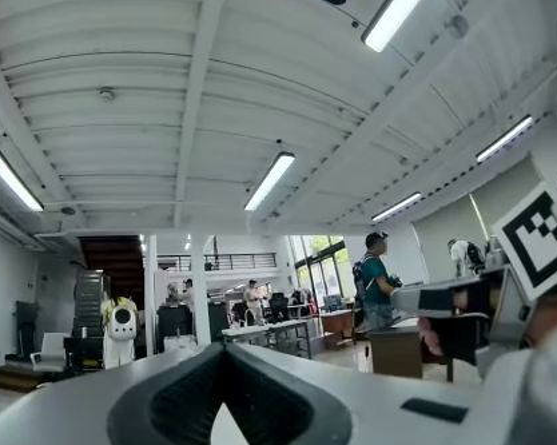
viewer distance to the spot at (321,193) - 3.87 m
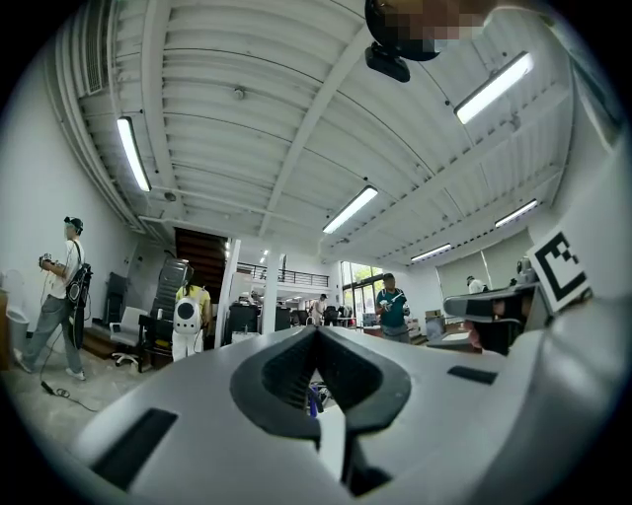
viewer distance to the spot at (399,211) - 2.32 m
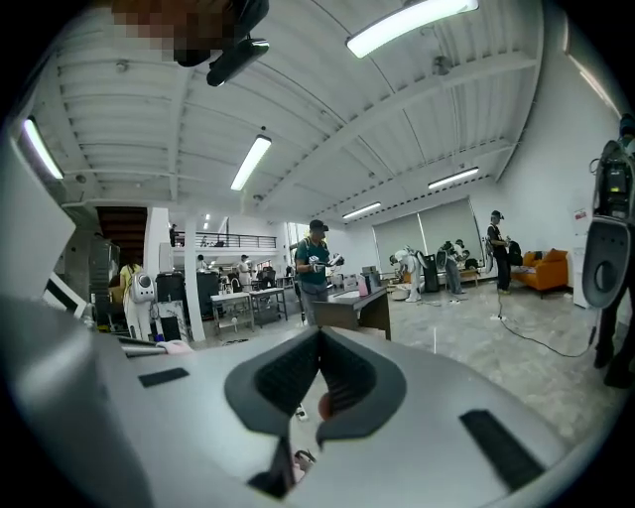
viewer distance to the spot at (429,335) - 1.59 m
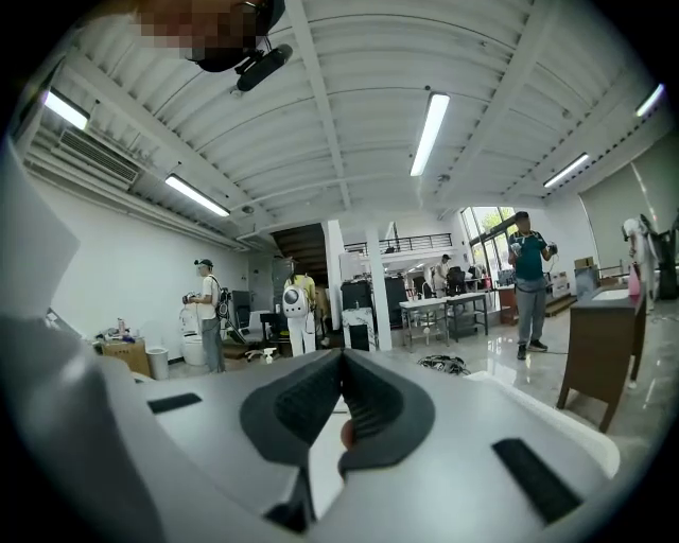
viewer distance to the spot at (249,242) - 3.74 m
